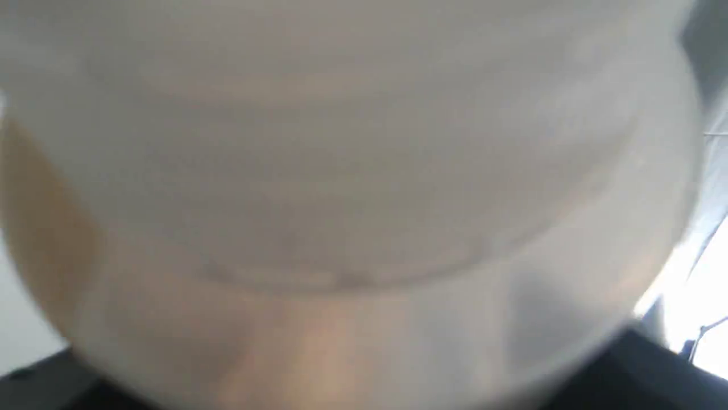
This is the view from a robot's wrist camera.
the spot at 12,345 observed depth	25 centimeters
